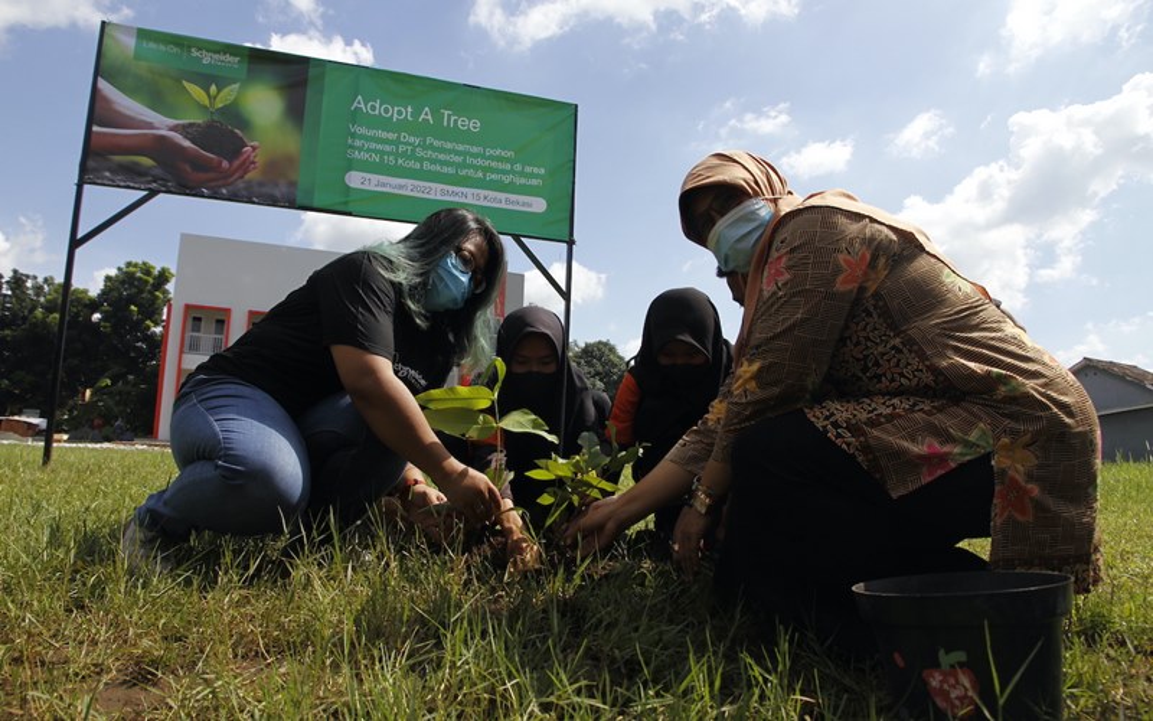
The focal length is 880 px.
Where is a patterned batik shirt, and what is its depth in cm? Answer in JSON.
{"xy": [914, 378], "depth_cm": 157.6}
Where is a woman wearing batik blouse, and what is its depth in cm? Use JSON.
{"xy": [862, 411], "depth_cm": 156.8}
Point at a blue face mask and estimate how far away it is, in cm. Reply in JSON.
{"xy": [740, 234], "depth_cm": 187.8}
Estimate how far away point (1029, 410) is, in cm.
149.0
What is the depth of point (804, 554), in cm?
158.5
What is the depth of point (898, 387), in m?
1.595
